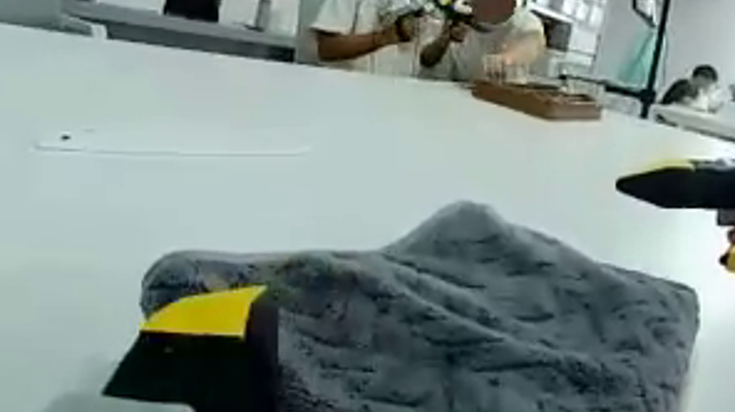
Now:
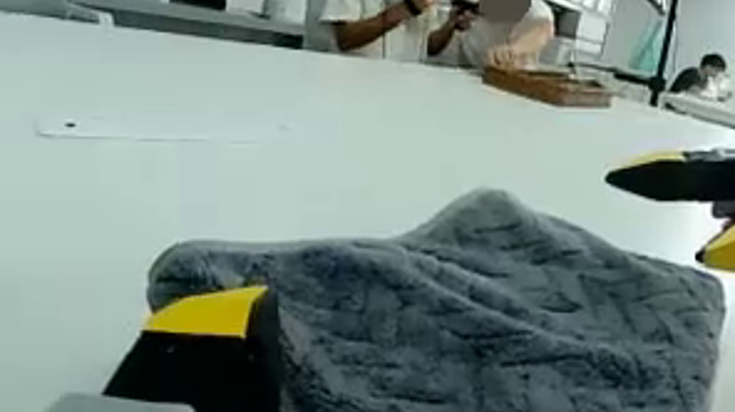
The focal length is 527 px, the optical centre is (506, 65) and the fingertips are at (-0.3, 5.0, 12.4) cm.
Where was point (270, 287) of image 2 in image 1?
[266, 289]
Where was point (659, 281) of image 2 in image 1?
[631, 292]
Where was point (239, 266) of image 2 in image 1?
[226, 275]
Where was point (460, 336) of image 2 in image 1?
[433, 342]
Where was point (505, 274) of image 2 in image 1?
[480, 285]
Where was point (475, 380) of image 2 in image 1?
[446, 385]
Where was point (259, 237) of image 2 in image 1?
[245, 248]
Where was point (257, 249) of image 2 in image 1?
[243, 259]
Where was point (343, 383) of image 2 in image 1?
[321, 384]
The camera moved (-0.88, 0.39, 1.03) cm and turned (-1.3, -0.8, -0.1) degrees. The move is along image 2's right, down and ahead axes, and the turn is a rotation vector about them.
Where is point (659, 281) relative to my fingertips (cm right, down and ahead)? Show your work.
Same point in image 1: (631, 292)
Lens distortion: too large to triangulate
Depth: about 25.0 cm
Right of the camera: about 8.0 cm
Down from the camera: about 11.3 cm
Offset = (right, down, depth) - fingertips = (8.0, 11.3, 25.0) - (-0.3, 5.0, 12.4) = (8.3, 6.3, 12.6) cm
Between the fingers? no
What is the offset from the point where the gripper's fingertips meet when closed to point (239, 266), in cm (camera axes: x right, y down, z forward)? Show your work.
Same point in image 1: (226, 275)
Lens distortion: too large to triangulate
Depth: about 15.9 cm
Right of the camera: about -9.4 cm
Down from the camera: about 7.1 cm
Offset = (right, down, depth) - fingertips = (-9.4, 7.1, 15.9) - (-0.3, 5.0, 12.4) = (-9.1, 2.1, 3.5) cm
Between the fingers? no
